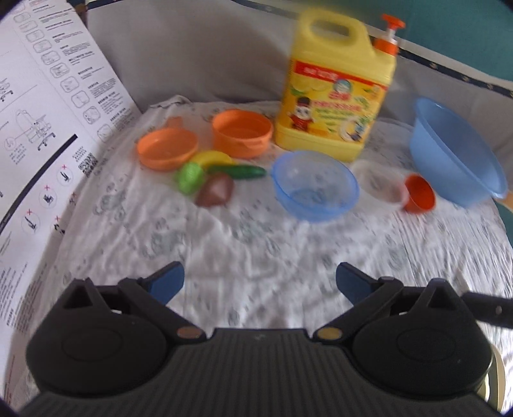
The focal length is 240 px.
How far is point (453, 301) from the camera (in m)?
0.06
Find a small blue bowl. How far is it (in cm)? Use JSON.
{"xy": [316, 186], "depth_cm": 32.5}
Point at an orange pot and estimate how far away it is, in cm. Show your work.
Position in the image: (242, 132)
Edges: (212, 130), (271, 138)
Span in the image = sqrt((271 - 212)^2 + (138 - 130)^2) = 60 px
Physical span ≈ 8.6 cm
Depth = focal length * physical span / span in the image = 240 * 8.6 / 60 = 34.4 cm
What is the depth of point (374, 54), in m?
0.25
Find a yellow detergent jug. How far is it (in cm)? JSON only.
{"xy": [337, 87], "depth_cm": 28.5}
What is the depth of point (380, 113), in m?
0.44
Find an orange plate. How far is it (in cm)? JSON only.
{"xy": [167, 149], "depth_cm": 33.4}
